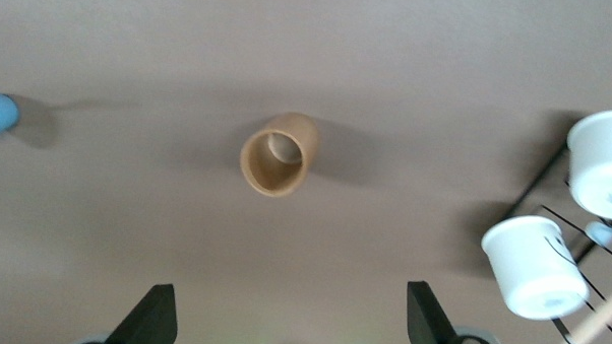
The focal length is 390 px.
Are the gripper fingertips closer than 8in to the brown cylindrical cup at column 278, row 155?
no

